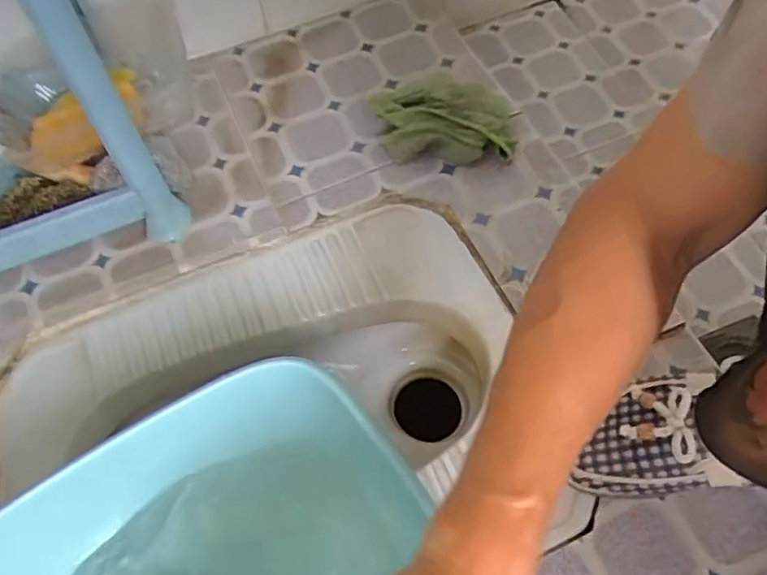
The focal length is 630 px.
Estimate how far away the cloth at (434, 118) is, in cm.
69.2
